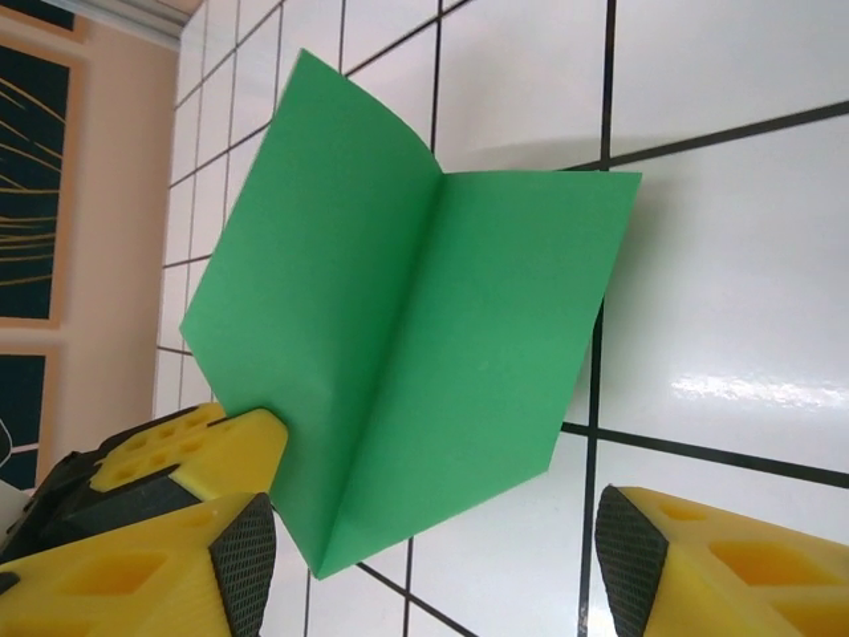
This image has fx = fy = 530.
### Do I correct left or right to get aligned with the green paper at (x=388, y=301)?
Left

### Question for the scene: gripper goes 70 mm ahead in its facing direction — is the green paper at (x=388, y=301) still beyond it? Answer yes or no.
Yes

